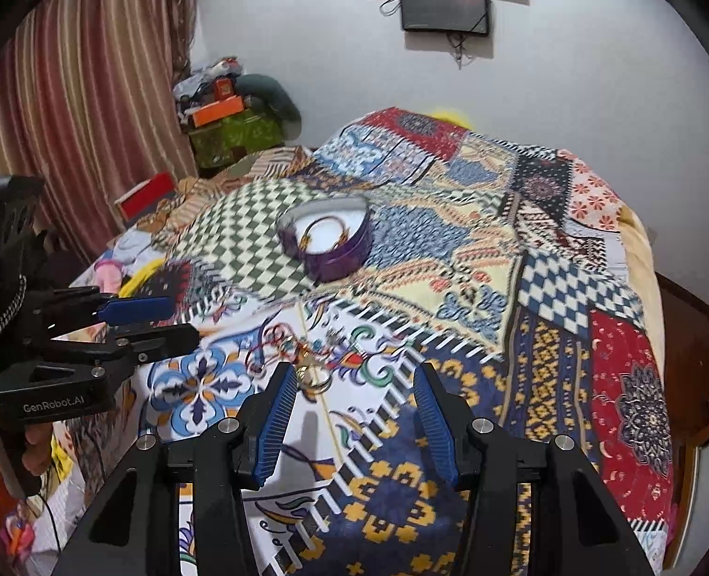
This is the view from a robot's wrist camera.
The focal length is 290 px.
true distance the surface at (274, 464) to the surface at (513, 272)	240 mm
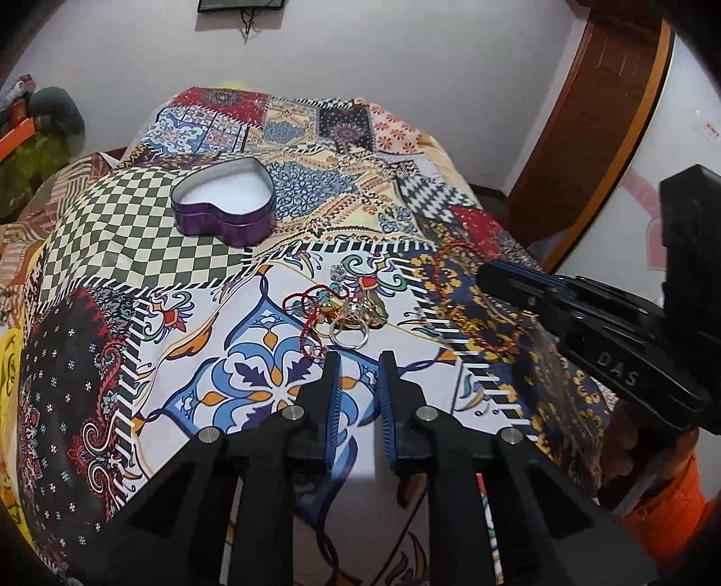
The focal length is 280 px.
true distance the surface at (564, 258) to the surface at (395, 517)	1345 mm
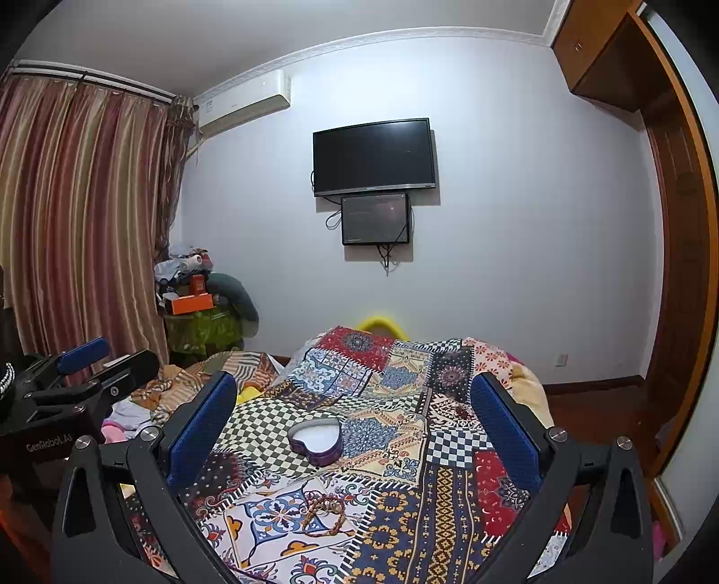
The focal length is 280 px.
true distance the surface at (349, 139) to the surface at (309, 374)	1372 mm
